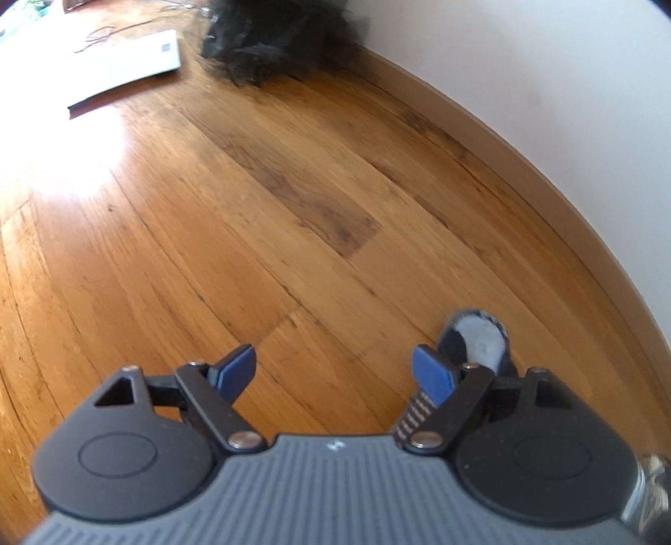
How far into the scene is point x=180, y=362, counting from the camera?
Approximately 22.9cm.
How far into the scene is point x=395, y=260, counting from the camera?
Approximately 31.3cm.
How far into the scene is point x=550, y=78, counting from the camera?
Approximately 27.2cm.
